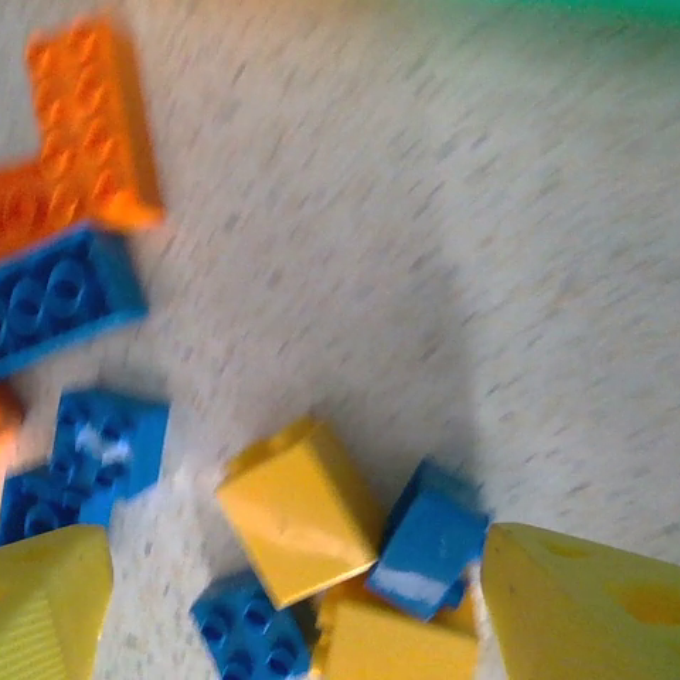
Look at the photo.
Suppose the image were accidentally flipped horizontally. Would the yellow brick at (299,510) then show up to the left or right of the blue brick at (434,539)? Right.
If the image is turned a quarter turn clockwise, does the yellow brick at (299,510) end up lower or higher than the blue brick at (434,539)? Higher.
